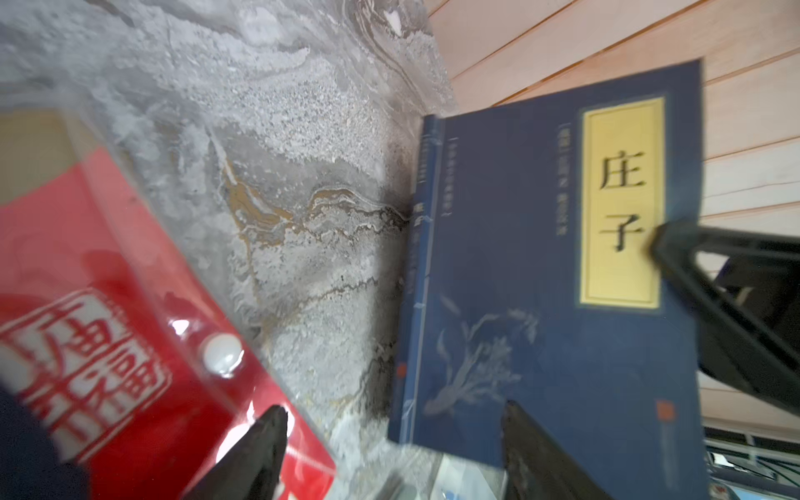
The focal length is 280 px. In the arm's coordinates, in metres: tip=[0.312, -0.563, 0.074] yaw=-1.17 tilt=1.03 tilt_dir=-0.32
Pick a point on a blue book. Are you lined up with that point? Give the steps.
Blue book: pixel (543, 316)
Going straight down, the gripper lands at: (300, 394)
Error right in the picture ≈ 0.078 m
Error up in the picture ≈ 0.032 m
Picture right, in the arm's axes = (cos(yaw), sin(yaw)) = (cos(-1.17), sin(-1.17)) = (0.390, -0.921)
Picture up, in the arm's axes = (-sin(yaw), cos(yaw)) = (0.921, 0.390)
Move = error right · picture right + error up · picture up = 0.078 · (0.390, -0.921) + 0.032 · (0.921, 0.390) = (0.060, -0.059) m
Goal = tip + move = (0.312, -0.563) + (0.060, -0.059) = (0.372, -0.622) m
Distance to move = √(0.060² + (-0.059)²) = 0.084 m
Lined up (within 0.02 m)? 0.084 ≥ 0.02, so no
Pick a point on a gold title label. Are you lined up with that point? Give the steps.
Gold title label: pixel (623, 131)
Going straight down, the gripper lands at: (300, 394)
Error right in the picture ≈ 0.085 m
Error up in the picture ≈ 0.113 m
Picture right, in the arm's axes = (cos(yaw), sin(yaw)) = (cos(-1.17), sin(-1.17)) = (0.390, -0.921)
Picture up, in the arm's axes = (-sin(yaw), cos(yaw)) = (0.921, 0.390)
Move = error right · picture right + error up · picture up = 0.085 · (0.390, -0.921) + 0.113 · (0.921, 0.390) = (0.137, -0.034) m
Goal = tip + move = (0.312, -0.563) + (0.137, -0.034) = (0.449, -0.597) m
Distance to move = √(0.137² + (-0.034)²) = 0.141 m
Lined up (within 0.02 m)? 0.141 ≥ 0.02, so no
